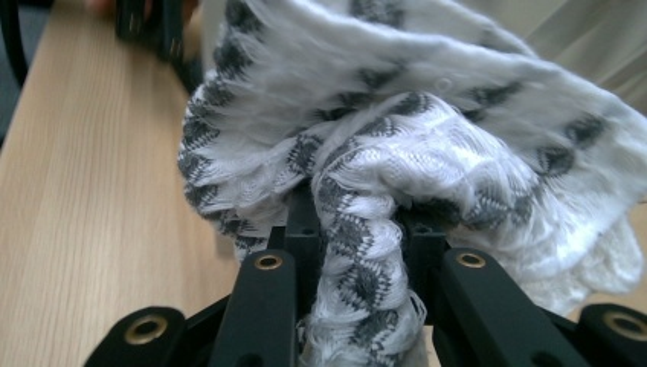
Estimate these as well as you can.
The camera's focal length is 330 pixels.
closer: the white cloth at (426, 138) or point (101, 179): the white cloth at (426, 138)
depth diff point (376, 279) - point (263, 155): -2.3 cm
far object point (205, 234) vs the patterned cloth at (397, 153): point (205, 234)
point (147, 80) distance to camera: 23.0 cm
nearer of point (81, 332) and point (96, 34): point (81, 332)
